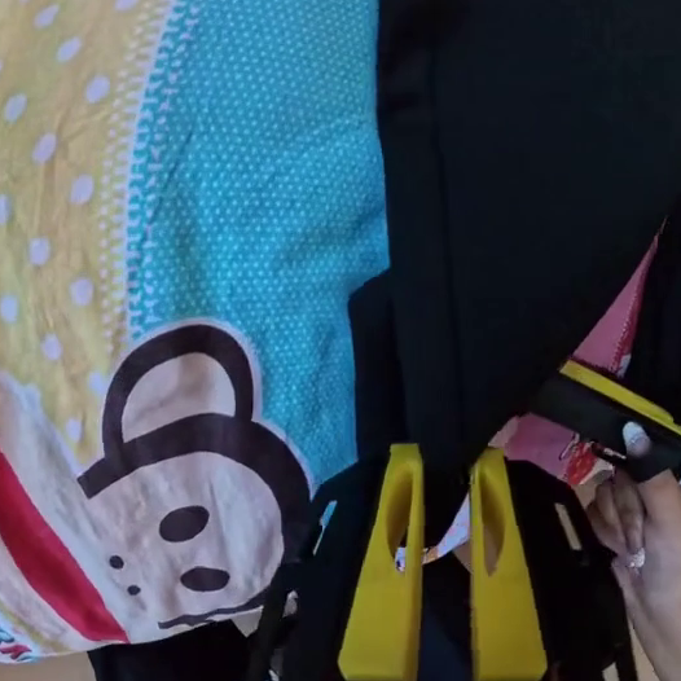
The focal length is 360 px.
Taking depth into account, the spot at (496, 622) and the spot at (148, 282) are 0.133 m apart.
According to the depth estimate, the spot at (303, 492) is 0.166 m from the camera.
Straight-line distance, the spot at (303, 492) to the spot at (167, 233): 0.123 m.
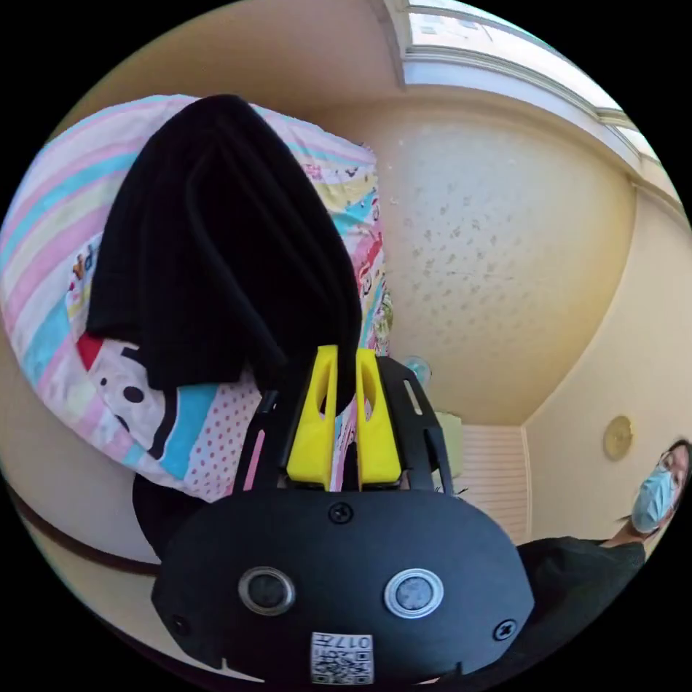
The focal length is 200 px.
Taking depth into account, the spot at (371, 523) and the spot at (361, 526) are 0.003 m apart.
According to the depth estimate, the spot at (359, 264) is 0.877 m from the camera.
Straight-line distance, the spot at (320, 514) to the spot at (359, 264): 0.932 m.
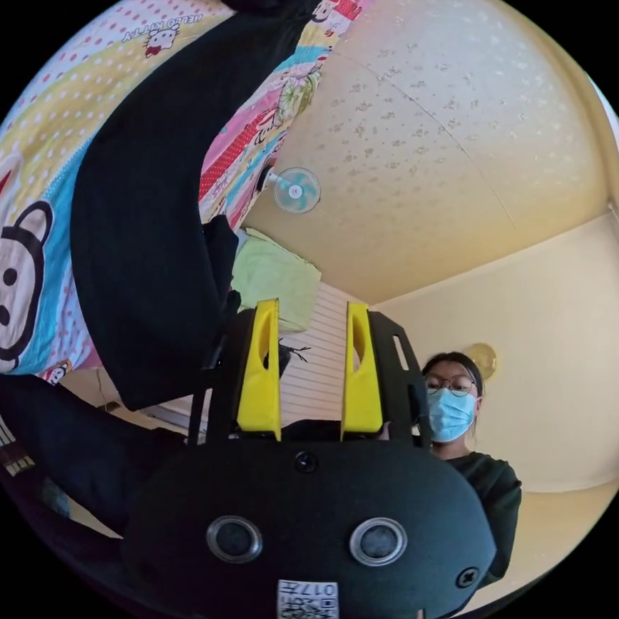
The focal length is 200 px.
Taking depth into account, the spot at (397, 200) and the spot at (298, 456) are 1.643 m apart.
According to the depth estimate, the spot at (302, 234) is 1.887 m from the camera.
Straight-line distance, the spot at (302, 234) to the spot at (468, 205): 1.489 m.
